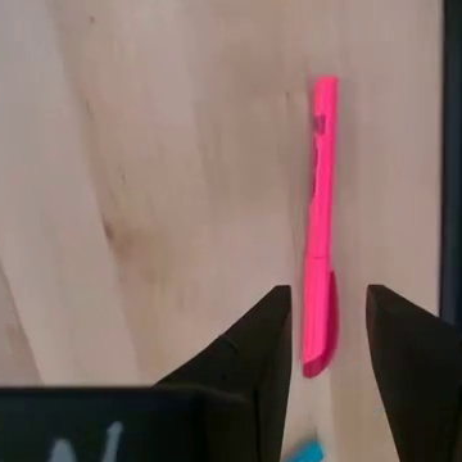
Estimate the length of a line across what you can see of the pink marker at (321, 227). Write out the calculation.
True span ~ 13.7 cm
Edge pixels: (319, 373), (324, 77)
Span in the image = sqrt((324 - 319)**2 + (373 - 77)**2) = 296 px
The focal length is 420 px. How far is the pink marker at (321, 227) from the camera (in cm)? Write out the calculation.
Depth = focal length * true span / span in the image = 420 * 13.7 / 296 = 19.4 cm
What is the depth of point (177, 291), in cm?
19.3
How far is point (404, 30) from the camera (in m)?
0.169
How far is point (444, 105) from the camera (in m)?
0.180
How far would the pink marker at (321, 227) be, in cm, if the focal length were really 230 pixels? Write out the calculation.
Depth = focal length * true span / span in the image = 230 * 13.7 / 296 = 10.6 cm
